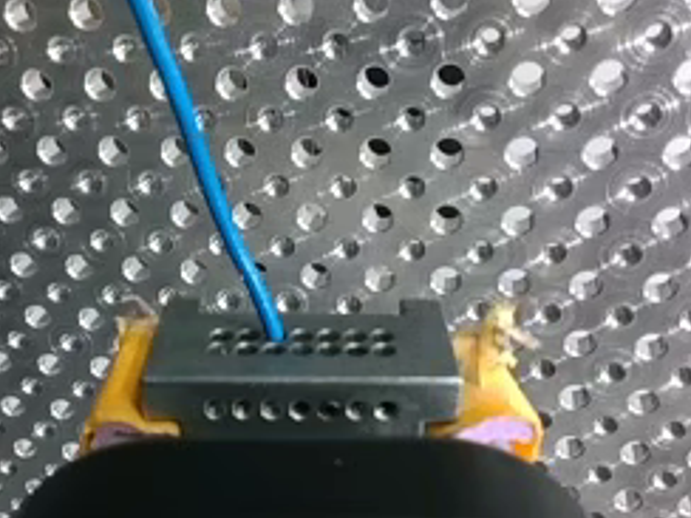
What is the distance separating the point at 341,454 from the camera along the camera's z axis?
0.080 meters

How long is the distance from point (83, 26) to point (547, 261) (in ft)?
0.491

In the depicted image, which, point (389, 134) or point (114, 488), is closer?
point (114, 488)

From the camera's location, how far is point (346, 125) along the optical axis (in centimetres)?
24.4

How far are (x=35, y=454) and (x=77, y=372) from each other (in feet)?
0.161

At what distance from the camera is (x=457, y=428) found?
0.115 meters

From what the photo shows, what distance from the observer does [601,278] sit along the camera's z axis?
9.89 inches

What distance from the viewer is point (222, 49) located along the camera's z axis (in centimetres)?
23.7

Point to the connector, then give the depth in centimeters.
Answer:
(290, 363), 11.6 centimeters

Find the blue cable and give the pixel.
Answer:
[188,134]

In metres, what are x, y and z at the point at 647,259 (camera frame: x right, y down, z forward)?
(0.085, 0.000, 0.246)

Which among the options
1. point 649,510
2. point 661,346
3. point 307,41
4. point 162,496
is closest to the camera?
point 162,496

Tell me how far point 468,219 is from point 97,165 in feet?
0.375

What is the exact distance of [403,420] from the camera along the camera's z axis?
0.376ft

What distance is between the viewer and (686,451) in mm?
274

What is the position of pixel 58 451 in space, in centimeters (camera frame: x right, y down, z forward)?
(-11.1, 7.5, 32.1)

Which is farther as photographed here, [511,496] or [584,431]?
[584,431]

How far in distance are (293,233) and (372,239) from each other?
25 mm

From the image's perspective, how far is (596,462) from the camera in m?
0.281
